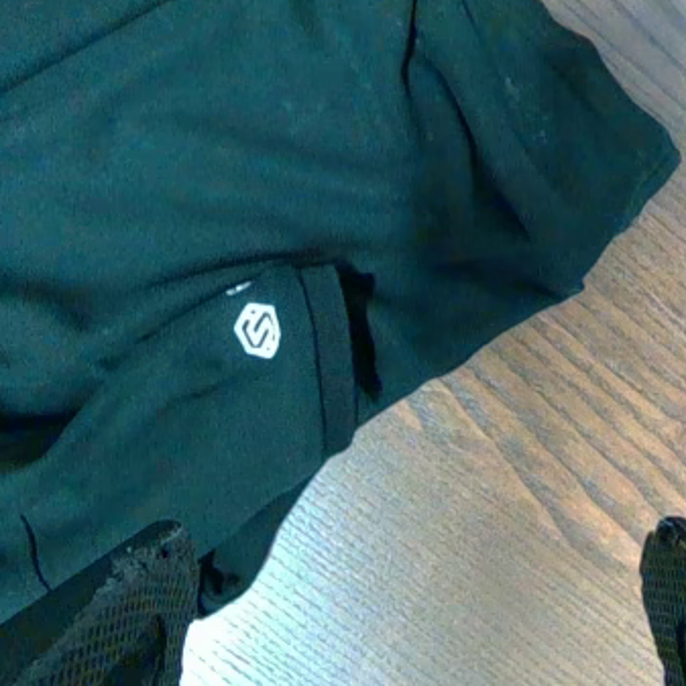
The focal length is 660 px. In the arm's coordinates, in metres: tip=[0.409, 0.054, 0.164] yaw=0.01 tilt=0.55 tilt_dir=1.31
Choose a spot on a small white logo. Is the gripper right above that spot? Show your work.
Small white logo: pixel (257, 328)
Where the gripper would land: (352, 439)
Offset right in the image ≈ -0.035 m
Offset up in the image ≈ 0.039 m
Image right, in the arm's axes = (cos(yaw), sin(yaw)) = (cos(0.01), sin(0.01)) = (1.000, 0.010)
Image up, in the arm's axes = (-sin(yaw), cos(yaw)) = (-0.010, 1.000)
Move = offset right × image right + offset up × image up = -0.035 × (1.000, 0.010) + 0.039 × (-0.010, 1.000) = (-0.035, 0.039) m
Target = tip + move = (0.409, 0.054) + (-0.035, 0.039) = (0.374, 0.093) m
Distance to move = √((-0.035)² + 0.039²) = 0.052 m
Lined up (within 0.02 m)? 0.052 ≥ 0.02, so no
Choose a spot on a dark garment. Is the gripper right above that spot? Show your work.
Dark garment: pixel (88, 137)
Where the gripper would land: (352, 439)
Offset right in the image ≈ -0.103 m
Offset up in the image ≈ 0.114 m
Image right, in the arm's axes = (cos(yaw), sin(yaw)) = (cos(0.01), sin(0.01)) = (1.000, 0.010)
Image up, in the arm's axes = (-sin(yaw), cos(yaw)) = (-0.010, 1.000)
Move = offset right × image right + offset up × image up = -0.103 × (1.000, 0.010) + 0.114 × (-0.010, 1.000) = (-0.104, 0.113) m
Target = tip + move = (0.409, 0.054) + (-0.104, 0.113) = (0.305, 0.167) m
Distance to move = √((-0.104)² + 0.113²) = 0.154 m
Lined up (within 0.02 m)? 0.154 ≥ 0.02, so no
